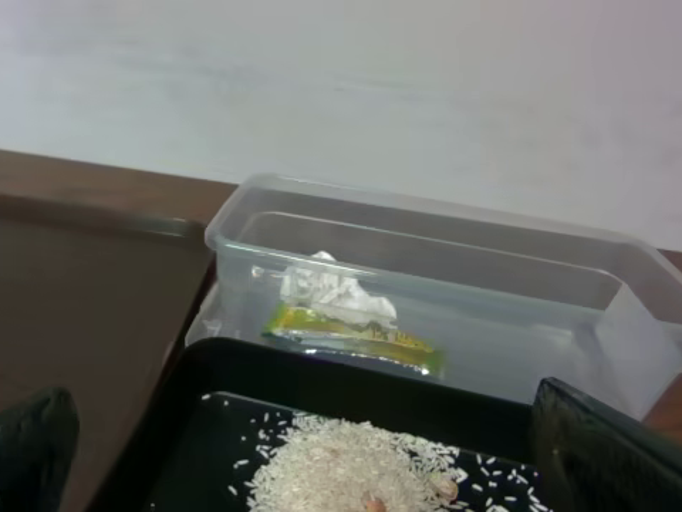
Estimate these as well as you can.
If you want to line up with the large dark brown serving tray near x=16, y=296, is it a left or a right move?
Left, judging by the image.

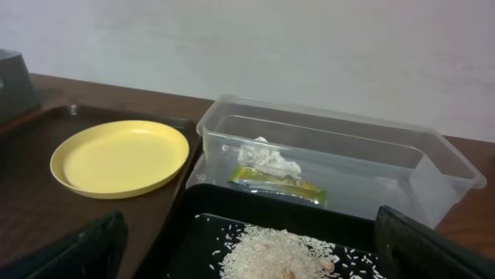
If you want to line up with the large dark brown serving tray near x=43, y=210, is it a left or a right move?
Left, judging by the image.

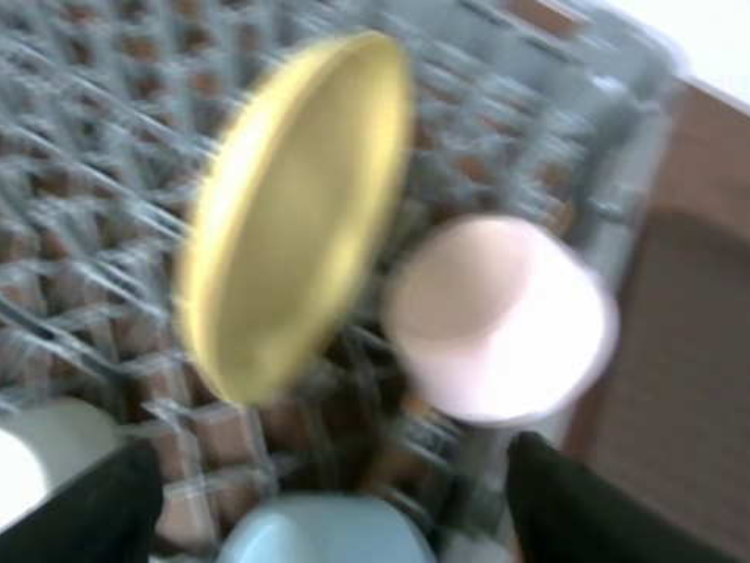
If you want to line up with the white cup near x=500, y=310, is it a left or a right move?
Right, judging by the image.

